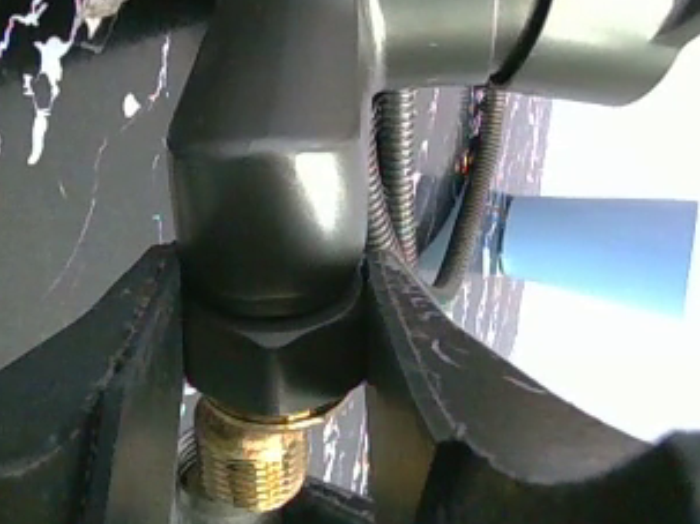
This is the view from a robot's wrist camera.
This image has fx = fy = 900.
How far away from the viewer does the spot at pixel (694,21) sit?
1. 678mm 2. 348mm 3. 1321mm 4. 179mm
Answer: 4. 179mm
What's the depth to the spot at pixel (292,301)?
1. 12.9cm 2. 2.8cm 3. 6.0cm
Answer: 1. 12.9cm
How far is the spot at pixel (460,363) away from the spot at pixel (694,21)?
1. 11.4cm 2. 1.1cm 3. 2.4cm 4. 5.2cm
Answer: 1. 11.4cm
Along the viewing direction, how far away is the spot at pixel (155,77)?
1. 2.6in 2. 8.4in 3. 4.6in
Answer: 2. 8.4in
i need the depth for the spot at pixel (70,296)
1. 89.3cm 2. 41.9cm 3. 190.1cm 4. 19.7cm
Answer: 4. 19.7cm
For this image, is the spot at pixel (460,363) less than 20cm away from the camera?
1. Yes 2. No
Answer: 1. Yes
